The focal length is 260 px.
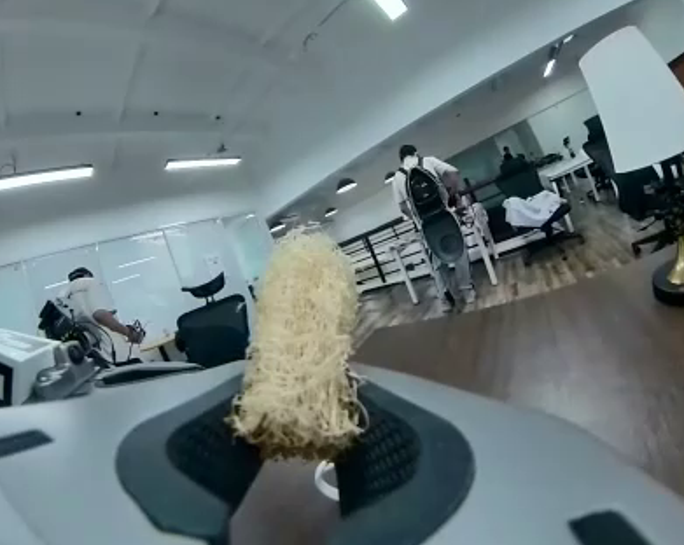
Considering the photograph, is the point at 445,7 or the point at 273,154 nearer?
the point at 445,7

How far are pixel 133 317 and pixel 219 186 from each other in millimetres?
3043

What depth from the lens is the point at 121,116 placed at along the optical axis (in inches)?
95.11

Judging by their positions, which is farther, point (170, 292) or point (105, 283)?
point (170, 292)

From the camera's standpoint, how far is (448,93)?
2959 mm

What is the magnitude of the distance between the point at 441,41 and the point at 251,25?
2.493 meters

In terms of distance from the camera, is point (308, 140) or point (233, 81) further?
point (308, 140)

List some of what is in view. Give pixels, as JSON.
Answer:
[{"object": "brush", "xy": [300, 346]}]

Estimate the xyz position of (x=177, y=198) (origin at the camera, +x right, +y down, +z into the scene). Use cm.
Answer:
(-295.9, -129.8, 408.0)

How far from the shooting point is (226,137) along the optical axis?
397.2 centimetres

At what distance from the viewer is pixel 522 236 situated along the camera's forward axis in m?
3.148

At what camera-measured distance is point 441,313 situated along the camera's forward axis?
100.16 inches

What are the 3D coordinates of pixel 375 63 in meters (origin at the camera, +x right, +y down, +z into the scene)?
(0.587, -3.070, 3.230)

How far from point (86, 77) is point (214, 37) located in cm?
157.6

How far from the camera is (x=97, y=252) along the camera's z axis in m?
2.895

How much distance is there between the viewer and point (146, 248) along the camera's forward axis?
11.465ft

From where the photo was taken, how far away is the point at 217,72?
2654 mm

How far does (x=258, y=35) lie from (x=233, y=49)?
0.356m
